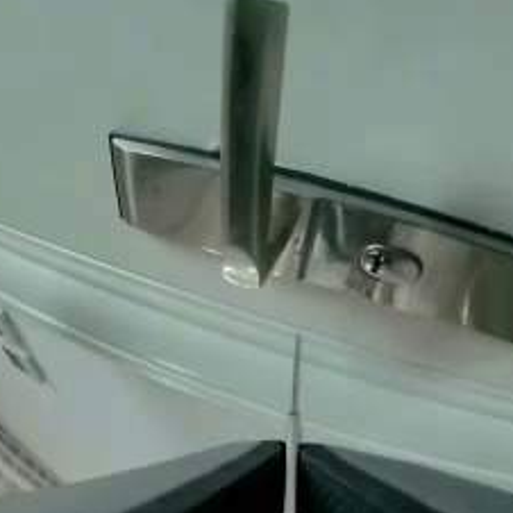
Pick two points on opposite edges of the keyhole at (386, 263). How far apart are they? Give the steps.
Physical span ≈ 3.9 cm
Edges: (359, 257), (423, 272)
Apparent span = √((423 - 359)² + (272 - 257)²) = 66 px
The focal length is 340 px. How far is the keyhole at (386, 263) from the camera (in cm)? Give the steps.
Distance = focal length × physical span / apparent span = 340 × 3.9 / 66 = 20.1 cm
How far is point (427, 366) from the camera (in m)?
0.249
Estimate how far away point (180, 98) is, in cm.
17.8
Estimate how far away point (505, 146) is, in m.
0.146
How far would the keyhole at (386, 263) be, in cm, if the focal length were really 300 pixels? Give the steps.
Distance = focal length × physical span / apparent span = 300 × 3.9 / 66 = 17.7 cm
